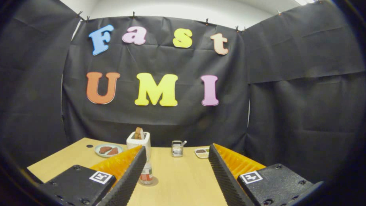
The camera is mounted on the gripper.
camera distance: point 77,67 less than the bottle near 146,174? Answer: No
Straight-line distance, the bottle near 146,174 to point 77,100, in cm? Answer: ~93.6 cm
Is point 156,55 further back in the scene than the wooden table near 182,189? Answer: Yes
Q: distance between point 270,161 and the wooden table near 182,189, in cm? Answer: ~90.9 cm
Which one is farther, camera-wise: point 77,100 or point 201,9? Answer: Point 201,9
